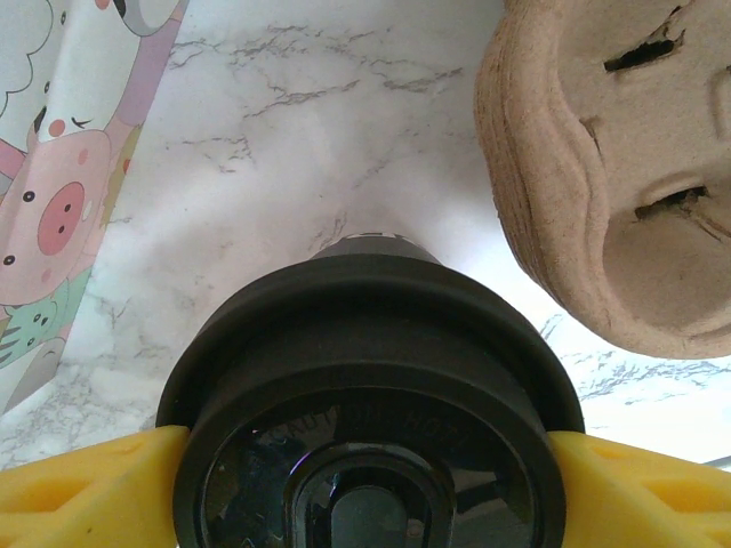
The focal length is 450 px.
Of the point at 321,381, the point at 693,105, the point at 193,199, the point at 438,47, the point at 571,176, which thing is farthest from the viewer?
the point at 193,199

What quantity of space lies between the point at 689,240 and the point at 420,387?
10.6 cm

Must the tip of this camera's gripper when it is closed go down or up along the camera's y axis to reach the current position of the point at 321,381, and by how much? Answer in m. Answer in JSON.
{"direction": "up", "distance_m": 0.019}

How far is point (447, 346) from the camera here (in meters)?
0.077

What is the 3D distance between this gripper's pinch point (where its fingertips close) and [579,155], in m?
0.080

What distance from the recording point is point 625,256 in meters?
0.134

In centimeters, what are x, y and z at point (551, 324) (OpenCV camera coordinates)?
(8.1, 2.1, 19.7)

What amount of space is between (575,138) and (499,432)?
2.65 inches

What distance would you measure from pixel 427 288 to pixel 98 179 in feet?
0.487

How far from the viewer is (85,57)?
13.1 centimetres

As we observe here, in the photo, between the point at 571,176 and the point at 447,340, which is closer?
the point at 447,340

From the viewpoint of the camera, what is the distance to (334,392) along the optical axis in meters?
0.073

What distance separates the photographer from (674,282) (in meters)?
0.122

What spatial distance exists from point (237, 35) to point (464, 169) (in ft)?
0.333

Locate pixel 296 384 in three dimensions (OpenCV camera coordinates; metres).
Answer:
(-0.011, 0.017, 0.072)

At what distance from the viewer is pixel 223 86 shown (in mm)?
176

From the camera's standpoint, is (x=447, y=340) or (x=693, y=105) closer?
(x=447, y=340)

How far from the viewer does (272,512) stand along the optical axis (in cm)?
8.1

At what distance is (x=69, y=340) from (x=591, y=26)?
0.241 meters

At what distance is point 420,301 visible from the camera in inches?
3.24

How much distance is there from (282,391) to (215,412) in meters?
0.013

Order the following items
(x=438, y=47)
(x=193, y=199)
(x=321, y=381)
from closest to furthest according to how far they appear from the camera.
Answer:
(x=321, y=381), (x=438, y=47), (x=193, y=199)

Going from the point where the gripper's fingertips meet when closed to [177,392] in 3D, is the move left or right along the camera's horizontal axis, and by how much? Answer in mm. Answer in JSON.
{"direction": "left", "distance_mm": 38}

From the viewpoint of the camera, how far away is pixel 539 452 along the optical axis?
3.00 inches

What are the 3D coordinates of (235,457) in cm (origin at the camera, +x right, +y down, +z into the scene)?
(-2.3, 3.1, 7.8)

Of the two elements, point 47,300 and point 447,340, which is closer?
point 447,340

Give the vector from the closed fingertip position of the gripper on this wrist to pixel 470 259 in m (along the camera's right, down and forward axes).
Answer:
(0.044, -0.043, 0.098)
